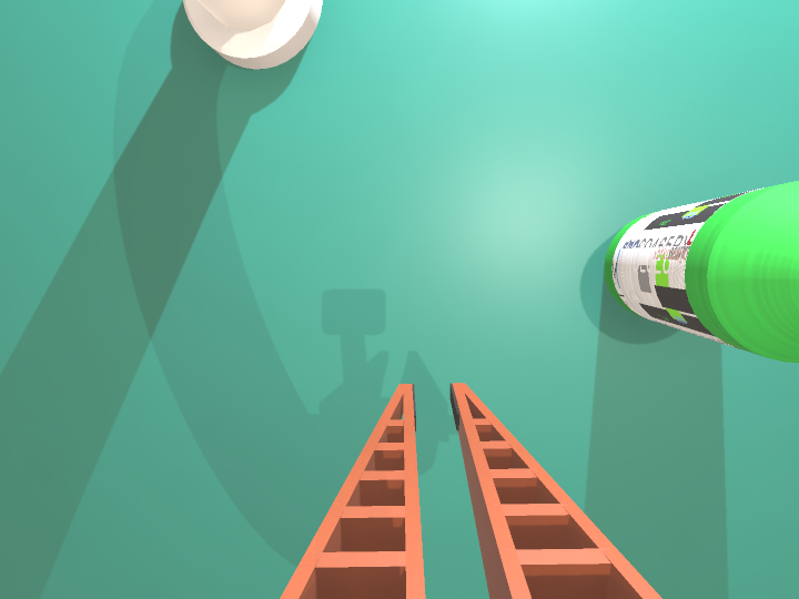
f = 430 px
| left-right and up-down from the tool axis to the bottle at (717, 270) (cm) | right 10.9, up 3.8 |
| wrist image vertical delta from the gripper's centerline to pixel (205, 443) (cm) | down 13.0 |
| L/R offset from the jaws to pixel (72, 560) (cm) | left 28.2 |
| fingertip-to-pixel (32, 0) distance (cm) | 40.8 |
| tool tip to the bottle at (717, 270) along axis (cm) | 2.5 |
